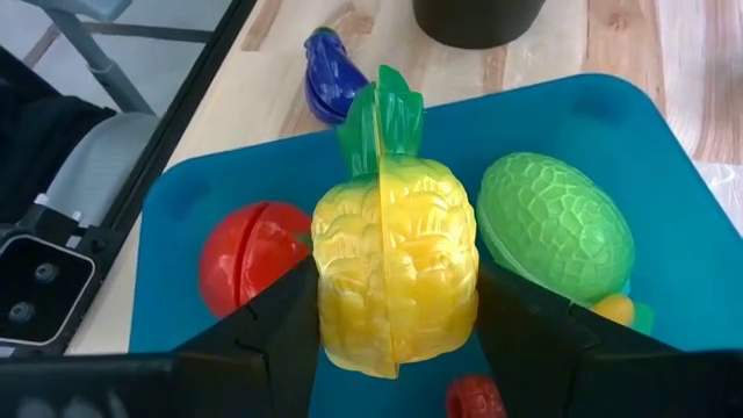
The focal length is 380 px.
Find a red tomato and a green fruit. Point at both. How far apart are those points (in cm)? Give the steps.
Red tomato: at (243, 273), depth ≈ 13.5 cm
Green fruit: at (557, 226), depth ≈ 13.4 cm
Gap across the image ≈ 11.3 cm
Depth gap = 13.5 − 13.4 = 0.1 cm
Distance = √(gap across the image² + depth gap²) = √(11.3² + 0.1²) = 11.3 cm
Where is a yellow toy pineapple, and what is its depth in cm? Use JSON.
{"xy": [395, 279], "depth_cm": 8.5}
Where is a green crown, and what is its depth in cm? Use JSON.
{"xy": [377, 110], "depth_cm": 10.1}
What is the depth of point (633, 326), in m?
0.131
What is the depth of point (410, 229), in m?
0.087
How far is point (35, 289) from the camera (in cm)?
16.6
